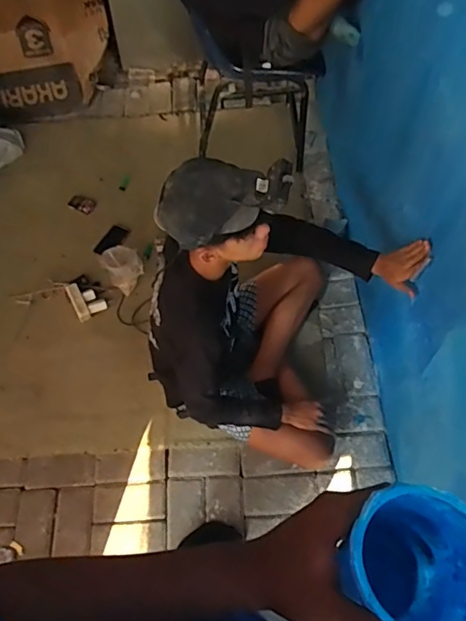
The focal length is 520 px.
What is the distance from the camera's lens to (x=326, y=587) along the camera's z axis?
0.378 meters

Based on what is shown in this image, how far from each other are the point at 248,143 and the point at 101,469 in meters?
1.548

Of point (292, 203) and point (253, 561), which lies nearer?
point (253, 561)

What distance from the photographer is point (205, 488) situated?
1.494m

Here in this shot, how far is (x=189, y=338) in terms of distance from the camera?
122.8 centimetres

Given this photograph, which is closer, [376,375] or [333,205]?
[376,375]

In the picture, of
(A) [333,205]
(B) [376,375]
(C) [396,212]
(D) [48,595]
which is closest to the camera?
(D) [48,595]

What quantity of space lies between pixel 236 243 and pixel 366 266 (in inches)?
19.54

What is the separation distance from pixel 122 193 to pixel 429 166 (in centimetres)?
125.2

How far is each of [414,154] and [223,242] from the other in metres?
0.607

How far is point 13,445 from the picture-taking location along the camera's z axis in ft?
5.323

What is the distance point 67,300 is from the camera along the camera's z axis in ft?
5.942

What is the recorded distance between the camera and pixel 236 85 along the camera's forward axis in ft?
5.816

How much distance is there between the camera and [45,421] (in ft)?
5.481

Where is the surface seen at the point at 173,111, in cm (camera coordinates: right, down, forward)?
(-27.9, -91.8, 238.6)

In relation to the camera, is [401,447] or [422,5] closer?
[422,5]

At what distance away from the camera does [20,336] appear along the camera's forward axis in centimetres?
175.7

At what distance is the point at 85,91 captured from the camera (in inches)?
92.68

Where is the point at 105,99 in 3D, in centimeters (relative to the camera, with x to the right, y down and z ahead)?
(-60.2, -99.3, 242.0)

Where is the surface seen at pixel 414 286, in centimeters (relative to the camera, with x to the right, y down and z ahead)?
(43.5, -5.8, 126.8)

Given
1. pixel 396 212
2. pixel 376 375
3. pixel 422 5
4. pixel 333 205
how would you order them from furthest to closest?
pixel 333 205 → pixel 376 375 → pixel 396 212 → pixel 422 5

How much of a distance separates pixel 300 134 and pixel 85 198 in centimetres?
87.8

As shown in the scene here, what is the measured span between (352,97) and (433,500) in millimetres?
1704
